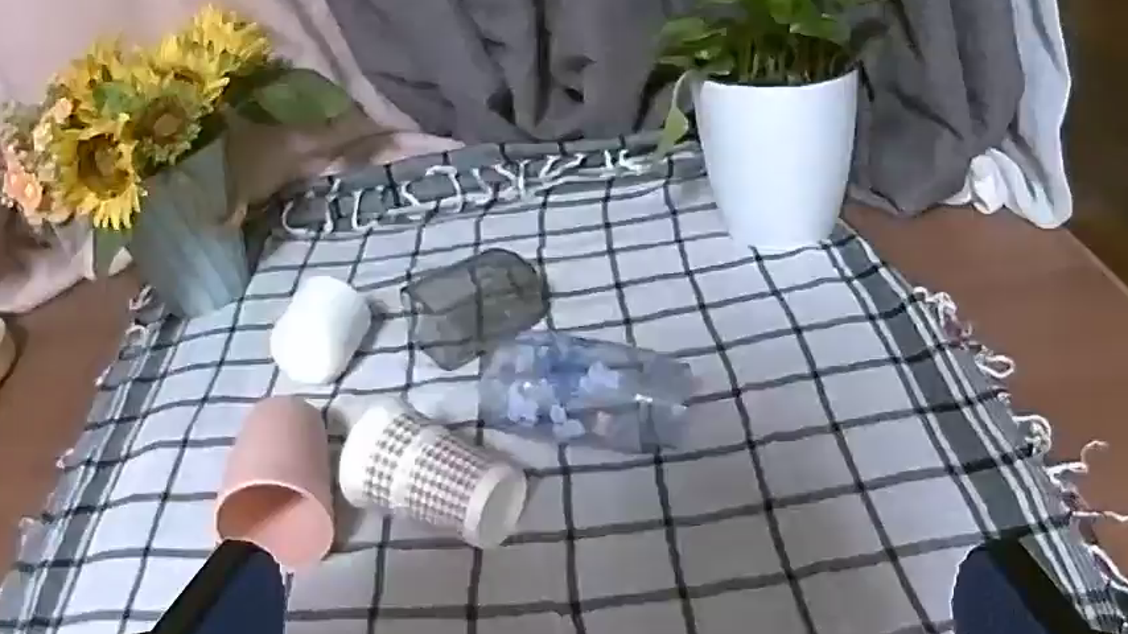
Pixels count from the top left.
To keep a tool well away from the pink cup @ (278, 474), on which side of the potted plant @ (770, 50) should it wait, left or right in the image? Right.
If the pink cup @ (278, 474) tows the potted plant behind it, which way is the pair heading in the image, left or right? Left.
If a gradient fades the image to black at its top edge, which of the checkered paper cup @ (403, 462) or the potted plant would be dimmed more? The potted plant.
